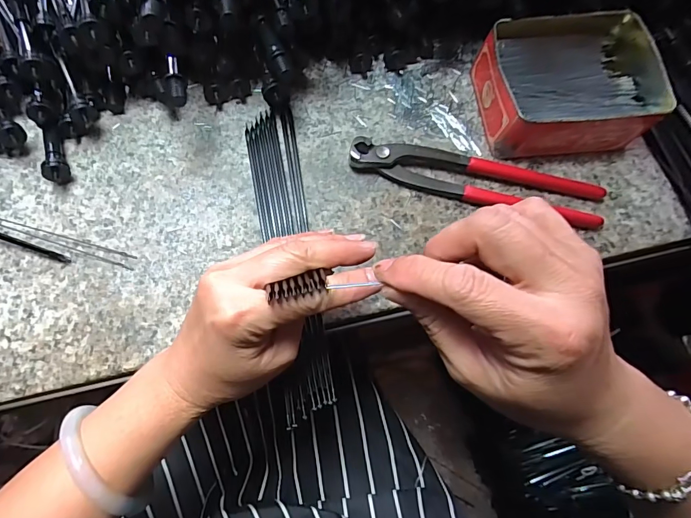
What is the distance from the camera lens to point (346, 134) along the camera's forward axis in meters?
0.349

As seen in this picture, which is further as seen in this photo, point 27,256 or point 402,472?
point 402,472

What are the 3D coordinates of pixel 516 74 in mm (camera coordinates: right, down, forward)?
(135, -148, 346)

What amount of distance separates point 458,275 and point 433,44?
0.301m

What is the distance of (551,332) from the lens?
156mm

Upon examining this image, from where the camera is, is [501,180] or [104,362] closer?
[104,362]

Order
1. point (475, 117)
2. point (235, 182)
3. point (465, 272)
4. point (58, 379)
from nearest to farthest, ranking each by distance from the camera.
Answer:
point (465, 272)
point (58, 379)
point (235, 182)
point (475, 117)

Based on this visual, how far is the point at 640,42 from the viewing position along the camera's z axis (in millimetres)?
347

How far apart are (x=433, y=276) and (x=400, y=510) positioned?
12.22 inches

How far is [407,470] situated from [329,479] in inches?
2.97

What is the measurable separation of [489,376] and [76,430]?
21.7cm

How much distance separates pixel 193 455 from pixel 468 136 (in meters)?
0.394

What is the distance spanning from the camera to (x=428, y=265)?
17.5cm

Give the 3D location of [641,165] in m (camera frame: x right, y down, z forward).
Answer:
(0.238, -0.076, 0.364)

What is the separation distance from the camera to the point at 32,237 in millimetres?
291

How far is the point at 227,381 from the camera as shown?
0.208 metres

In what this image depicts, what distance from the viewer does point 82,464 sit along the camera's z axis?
20.2 centimetres

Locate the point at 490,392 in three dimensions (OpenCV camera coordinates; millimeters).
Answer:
(62, 58, 186)

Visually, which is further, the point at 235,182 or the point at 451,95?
the point at 451,95

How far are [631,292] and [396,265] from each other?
3.648 ft

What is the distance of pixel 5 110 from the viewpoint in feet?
0.989

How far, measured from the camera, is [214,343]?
19.6 centimetres

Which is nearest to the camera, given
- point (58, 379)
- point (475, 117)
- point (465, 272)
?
point (465, 272)
